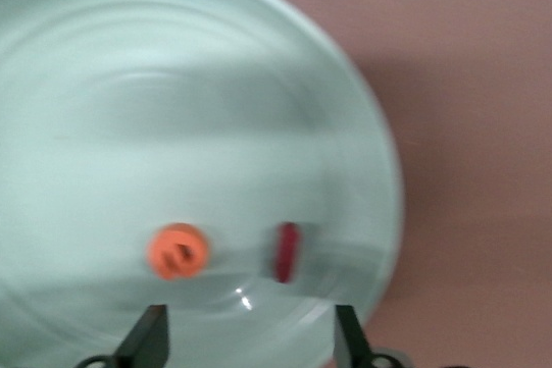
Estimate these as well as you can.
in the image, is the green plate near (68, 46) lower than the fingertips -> No.
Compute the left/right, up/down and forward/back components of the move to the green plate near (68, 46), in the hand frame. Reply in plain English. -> To get to the green plate near (68, 46): 0.06 m to the left, 0.11 m up and 0.01 m back.
